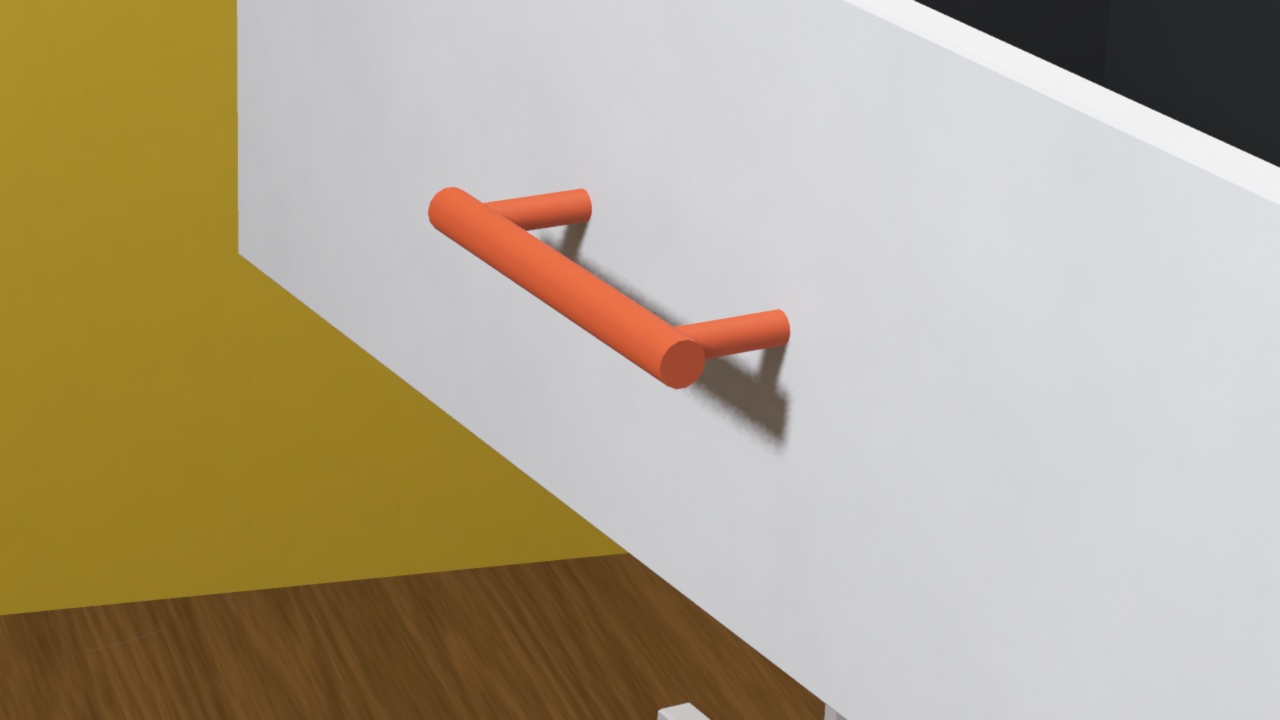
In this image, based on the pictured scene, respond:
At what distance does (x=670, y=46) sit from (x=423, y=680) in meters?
0.779

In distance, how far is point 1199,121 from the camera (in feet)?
3.636

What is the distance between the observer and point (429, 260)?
2.996ft

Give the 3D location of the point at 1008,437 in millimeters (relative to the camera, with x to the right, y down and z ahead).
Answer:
(71, 15, 696)

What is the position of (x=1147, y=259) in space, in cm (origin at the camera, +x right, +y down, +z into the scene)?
(9.2, -1.8, 64.8)

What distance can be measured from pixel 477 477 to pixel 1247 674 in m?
1.000

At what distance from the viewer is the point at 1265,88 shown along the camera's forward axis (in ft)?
3.536

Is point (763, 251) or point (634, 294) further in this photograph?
point (634, 294)

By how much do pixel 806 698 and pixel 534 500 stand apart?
0.588 feet

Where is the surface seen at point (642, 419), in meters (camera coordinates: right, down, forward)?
(0.001, 0.014, 0.826)

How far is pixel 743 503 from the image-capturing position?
79.1 centimetres

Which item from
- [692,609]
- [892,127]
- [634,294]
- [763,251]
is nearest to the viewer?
[892,127]

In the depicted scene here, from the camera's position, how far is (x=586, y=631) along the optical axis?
1584 mm

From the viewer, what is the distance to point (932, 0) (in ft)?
3.620

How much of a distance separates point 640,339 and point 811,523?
5.7 centimetres

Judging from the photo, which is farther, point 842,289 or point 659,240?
point 659,240

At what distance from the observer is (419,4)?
89.6cm

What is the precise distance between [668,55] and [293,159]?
215 mm

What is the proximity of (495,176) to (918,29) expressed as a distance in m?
0.193

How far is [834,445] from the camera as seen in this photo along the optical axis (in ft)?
2.472

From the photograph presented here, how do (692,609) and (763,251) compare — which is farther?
(692,609)

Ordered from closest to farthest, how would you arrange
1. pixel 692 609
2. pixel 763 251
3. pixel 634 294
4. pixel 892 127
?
1. pixel 892 127
2. pixel 763 251
3. pixel 634 294
4. pixel 692 609

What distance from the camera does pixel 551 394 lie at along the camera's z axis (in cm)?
86.5
